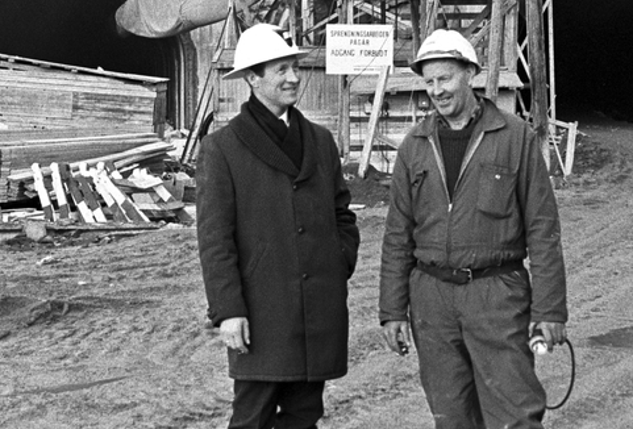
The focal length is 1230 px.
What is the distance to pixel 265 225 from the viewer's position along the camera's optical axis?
4184 mm

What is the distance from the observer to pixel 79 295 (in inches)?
368

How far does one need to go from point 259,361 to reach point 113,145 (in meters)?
10.6

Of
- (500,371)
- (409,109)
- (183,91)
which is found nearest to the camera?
(500,371)

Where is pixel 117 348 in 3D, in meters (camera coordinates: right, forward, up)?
(-1.23, 7.68, -0.82)

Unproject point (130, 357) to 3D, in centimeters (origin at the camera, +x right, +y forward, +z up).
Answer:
(-110, 742, -84)

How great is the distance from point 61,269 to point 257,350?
6889 millimetres

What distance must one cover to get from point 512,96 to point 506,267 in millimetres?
10474

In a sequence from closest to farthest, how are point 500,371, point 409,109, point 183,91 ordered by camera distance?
point 500,371 → point 409,109 → point 183,91

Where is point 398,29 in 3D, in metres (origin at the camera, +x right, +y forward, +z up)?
(1.26, 18.80, 2.84)

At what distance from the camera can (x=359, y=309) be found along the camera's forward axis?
8628mm

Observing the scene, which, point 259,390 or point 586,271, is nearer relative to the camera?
point 259,390

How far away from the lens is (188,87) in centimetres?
2129

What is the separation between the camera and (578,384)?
21.4 feet

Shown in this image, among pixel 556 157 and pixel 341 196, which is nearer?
pixel 341 196

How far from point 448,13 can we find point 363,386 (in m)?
11.8

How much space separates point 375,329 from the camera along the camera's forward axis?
795 cm

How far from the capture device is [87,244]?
12065mm

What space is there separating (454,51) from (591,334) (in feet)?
13.1

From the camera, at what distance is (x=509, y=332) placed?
4.00 meters

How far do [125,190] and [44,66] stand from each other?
16.6 ft

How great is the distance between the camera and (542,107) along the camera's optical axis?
1452 cm

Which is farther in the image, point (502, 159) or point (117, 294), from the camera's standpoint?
point (117, 294)
